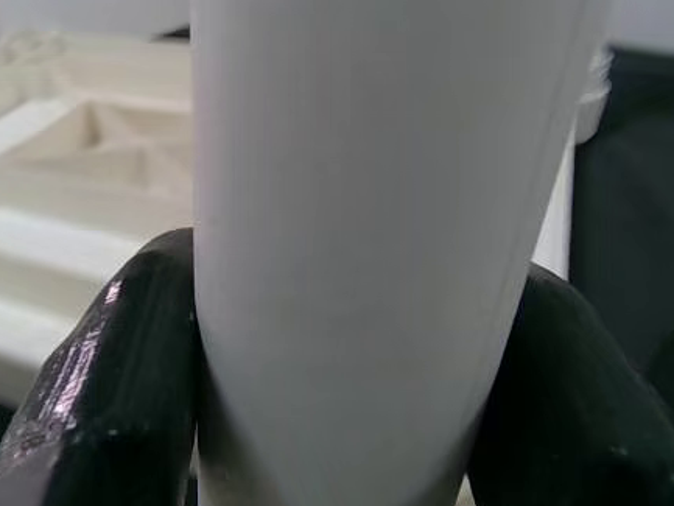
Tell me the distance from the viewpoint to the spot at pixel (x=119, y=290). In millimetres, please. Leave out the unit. 68
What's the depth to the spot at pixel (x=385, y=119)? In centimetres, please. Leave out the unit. 5.2
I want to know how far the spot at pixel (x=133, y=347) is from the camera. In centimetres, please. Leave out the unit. 6.1
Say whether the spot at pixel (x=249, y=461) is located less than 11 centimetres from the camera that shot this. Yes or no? yes
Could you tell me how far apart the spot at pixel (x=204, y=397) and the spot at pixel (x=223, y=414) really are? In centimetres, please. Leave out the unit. 0.3
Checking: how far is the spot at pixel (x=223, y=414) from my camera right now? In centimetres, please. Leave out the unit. 6.9
